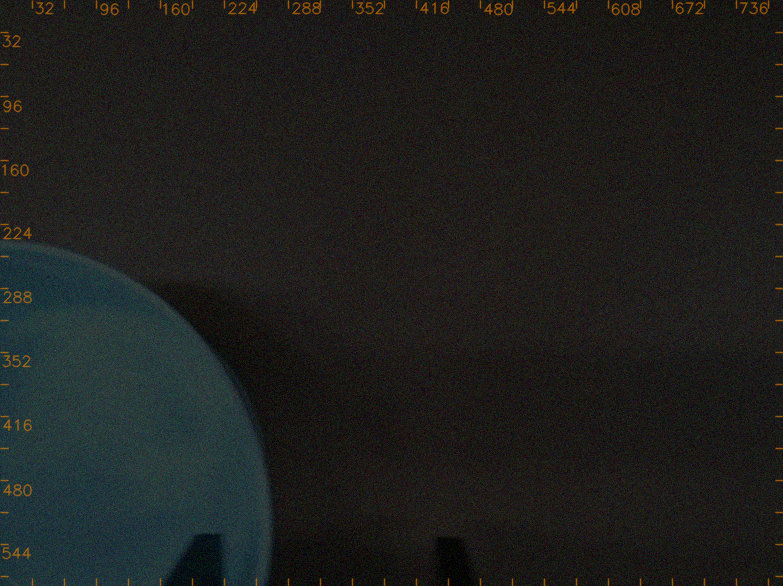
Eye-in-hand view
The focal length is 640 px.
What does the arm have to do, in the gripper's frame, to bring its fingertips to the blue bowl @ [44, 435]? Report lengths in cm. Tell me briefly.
Roughly 8.1 cm left, 3.1 cm up and 1.7 cm forward.
